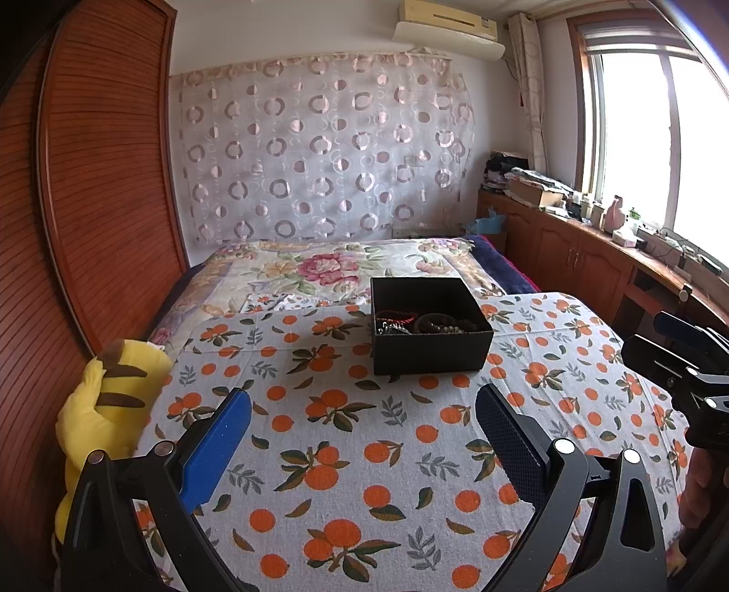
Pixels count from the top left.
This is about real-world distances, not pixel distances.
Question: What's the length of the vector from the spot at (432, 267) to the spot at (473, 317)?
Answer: 92 cm.

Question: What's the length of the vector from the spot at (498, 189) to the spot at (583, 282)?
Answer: 110 cm.

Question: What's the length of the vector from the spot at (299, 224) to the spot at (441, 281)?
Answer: 190 cm.

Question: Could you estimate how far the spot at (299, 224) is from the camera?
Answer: 206 cm.

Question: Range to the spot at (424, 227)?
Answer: 219 cm.

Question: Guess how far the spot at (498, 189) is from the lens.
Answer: 191 cm.

